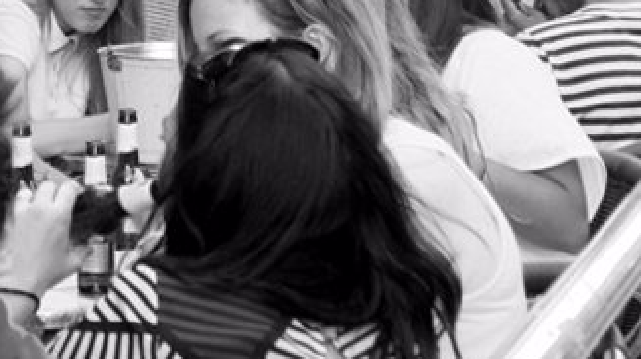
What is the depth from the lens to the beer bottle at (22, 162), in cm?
506.6
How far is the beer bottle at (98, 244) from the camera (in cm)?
482.4
